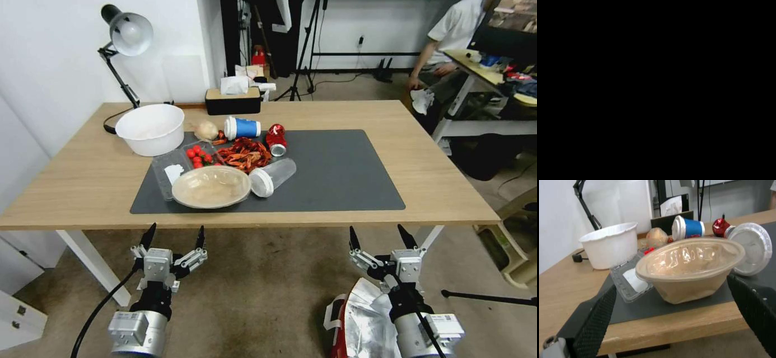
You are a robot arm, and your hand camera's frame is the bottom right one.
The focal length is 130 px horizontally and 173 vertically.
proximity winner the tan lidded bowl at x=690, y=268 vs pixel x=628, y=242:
The tan lidded bowl at x=690, y=268
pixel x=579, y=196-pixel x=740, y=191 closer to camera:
Pixel x=579, y=196
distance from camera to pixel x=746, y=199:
282.7 cm
